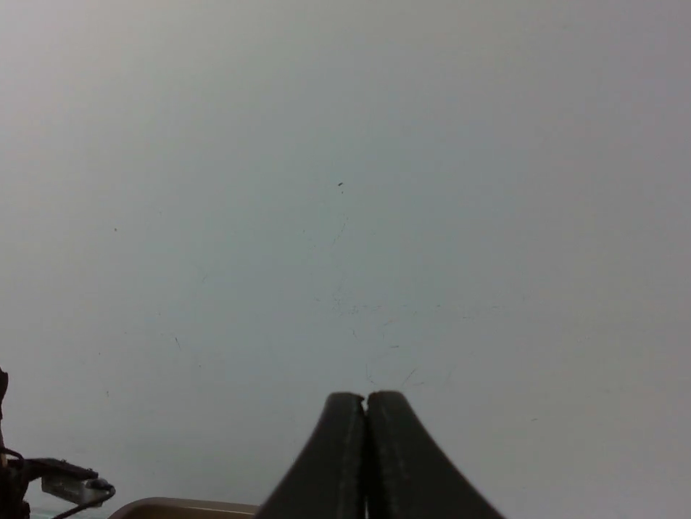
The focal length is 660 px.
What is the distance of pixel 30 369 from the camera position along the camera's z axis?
79.8 centimetres

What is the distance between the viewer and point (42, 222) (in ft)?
2.462

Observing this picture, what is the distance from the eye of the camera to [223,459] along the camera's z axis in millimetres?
742

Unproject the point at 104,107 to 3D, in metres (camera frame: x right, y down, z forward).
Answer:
(-0.255, -0.160, 0.700)

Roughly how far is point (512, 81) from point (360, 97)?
0.455ft

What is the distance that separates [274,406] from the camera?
0.710 metres

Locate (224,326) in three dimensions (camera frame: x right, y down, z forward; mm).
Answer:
(-131, 72, 708)

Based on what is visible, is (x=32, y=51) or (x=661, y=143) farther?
(x=32, y=51)

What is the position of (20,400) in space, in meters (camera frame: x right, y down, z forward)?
(-0.401, 0.174, 0.812)

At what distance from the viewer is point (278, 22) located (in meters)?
0.629

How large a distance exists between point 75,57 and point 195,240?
22.9cm

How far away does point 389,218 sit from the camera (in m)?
0.632

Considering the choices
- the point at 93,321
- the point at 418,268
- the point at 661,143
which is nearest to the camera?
the point at 661,143

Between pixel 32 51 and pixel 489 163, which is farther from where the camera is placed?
pixel 32 51

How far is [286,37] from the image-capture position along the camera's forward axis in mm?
630

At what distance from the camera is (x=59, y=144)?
2.376ft

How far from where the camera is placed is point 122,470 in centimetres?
78.7

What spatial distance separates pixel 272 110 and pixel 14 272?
37.8cm

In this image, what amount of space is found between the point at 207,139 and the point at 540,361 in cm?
39.4

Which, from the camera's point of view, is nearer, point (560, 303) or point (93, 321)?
point (560, 303)

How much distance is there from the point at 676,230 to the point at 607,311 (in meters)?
0.089

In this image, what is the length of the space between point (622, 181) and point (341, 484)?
54.8 centimetres

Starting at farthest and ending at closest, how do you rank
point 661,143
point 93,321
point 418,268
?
point 93,321 → point 418,268 → point 661,143
